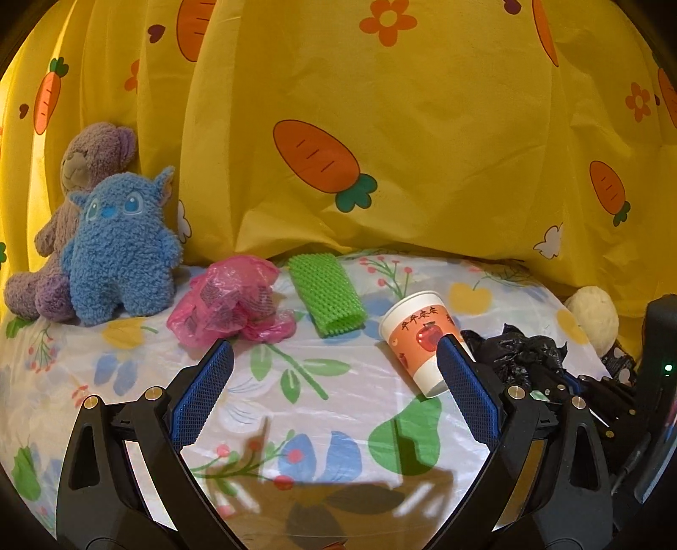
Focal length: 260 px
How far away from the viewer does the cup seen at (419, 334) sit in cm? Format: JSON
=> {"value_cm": 20.4}
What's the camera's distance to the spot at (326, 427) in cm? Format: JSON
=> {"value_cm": 18.1}
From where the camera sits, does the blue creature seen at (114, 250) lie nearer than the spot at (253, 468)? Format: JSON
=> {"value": false}
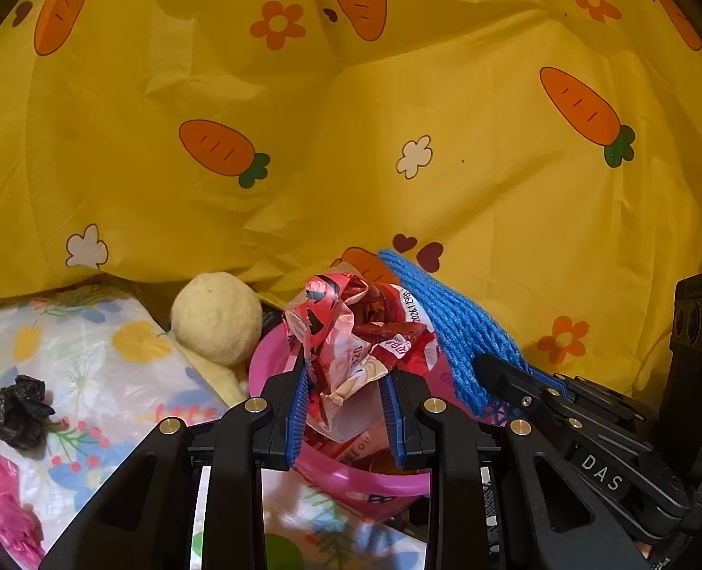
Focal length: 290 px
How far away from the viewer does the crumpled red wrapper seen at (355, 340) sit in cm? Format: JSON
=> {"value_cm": 9.7}
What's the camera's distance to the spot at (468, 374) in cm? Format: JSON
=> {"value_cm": 13.8}
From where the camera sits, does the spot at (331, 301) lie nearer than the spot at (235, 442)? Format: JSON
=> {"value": false}
